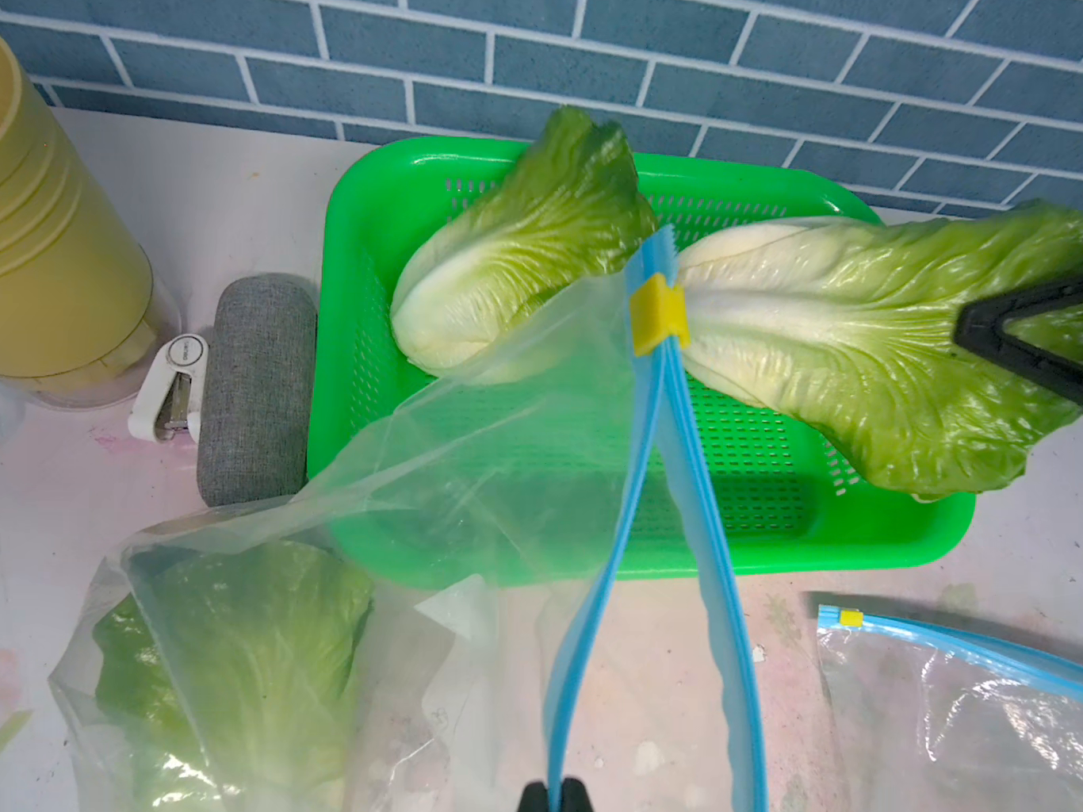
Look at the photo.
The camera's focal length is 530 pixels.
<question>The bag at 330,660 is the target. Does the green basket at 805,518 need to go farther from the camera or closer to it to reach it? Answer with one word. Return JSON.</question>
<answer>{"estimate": "closer"}</answer>
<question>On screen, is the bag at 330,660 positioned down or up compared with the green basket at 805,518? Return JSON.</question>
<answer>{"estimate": "down"}</answer>
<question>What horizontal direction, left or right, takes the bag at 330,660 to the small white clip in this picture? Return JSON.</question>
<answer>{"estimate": "left"}</answer>
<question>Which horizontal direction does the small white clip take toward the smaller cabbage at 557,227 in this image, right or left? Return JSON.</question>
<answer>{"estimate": "right"}</answer>
